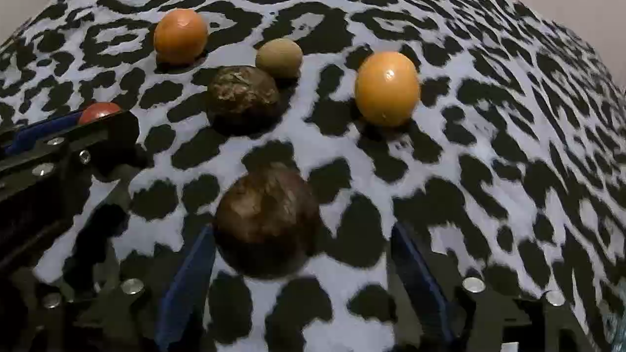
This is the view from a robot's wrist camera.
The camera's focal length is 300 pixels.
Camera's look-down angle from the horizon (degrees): 59°
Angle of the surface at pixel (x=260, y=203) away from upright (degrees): 77°
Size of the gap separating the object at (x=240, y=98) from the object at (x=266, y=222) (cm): 4.1cm
